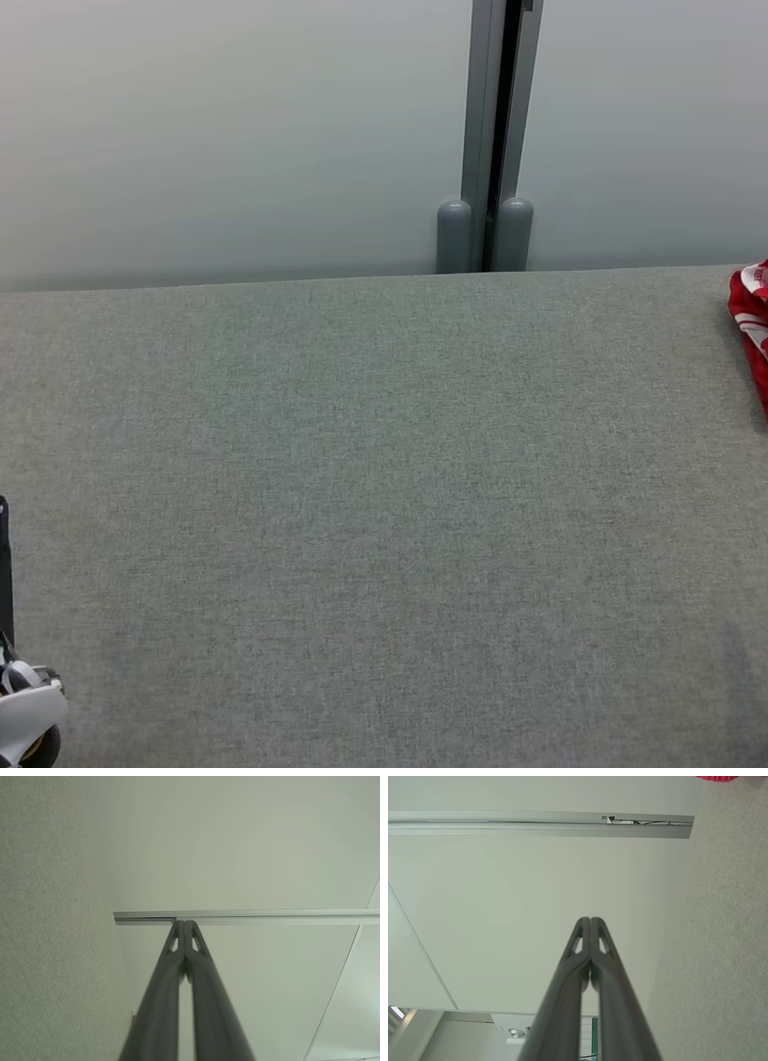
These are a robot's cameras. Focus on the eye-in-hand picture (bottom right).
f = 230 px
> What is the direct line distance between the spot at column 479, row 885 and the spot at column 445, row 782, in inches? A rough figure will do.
12 inches
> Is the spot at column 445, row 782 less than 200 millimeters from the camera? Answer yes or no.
no
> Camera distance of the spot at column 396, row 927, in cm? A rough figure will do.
96 centimeters
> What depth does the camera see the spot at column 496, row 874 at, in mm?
760 millimeters
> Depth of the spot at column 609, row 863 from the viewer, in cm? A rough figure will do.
70 centimeters
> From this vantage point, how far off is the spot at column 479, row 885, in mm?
795 millimeters
